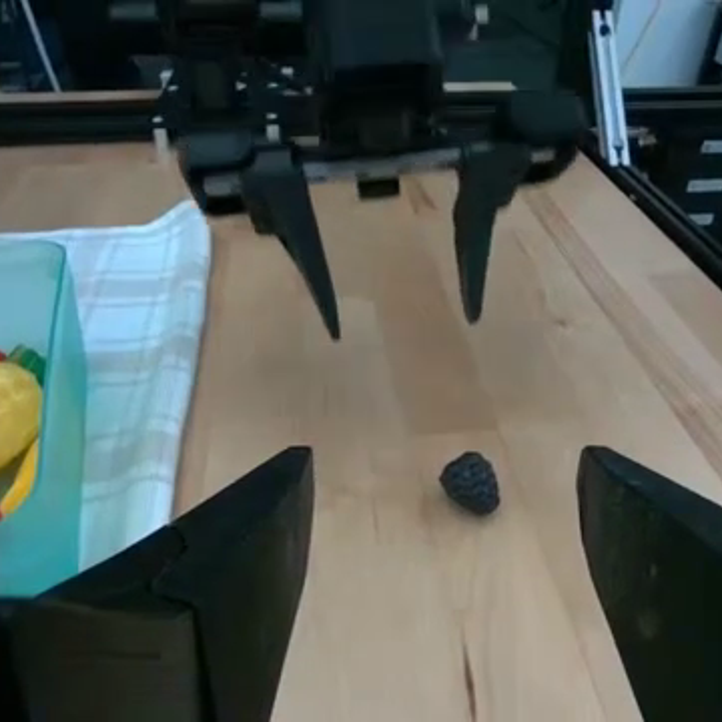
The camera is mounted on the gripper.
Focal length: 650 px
**Question:** Tell me the coordinates of the dark berry in the camera's frame of reference, where the axes are x right, y down, z forward, in millimeters.
**Answer:** 35, 49, 278

